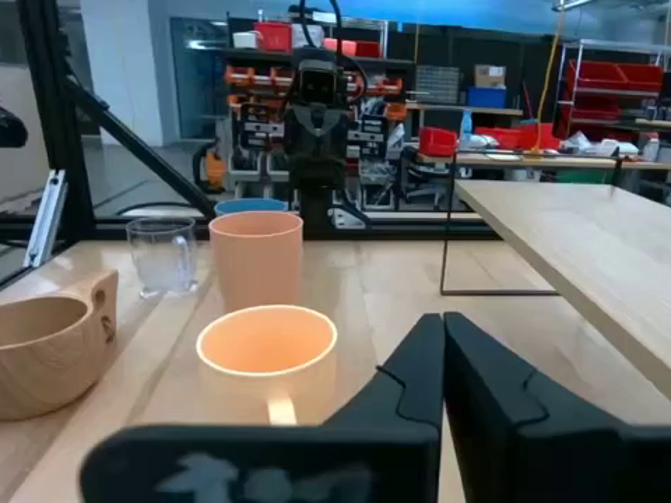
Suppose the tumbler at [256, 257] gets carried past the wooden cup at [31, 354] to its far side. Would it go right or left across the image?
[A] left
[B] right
[A] left
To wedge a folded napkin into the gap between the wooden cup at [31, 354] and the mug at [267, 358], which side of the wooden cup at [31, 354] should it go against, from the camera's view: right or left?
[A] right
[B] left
[A] right
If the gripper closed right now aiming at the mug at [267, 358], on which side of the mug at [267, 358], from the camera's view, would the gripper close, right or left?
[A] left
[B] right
[B] right
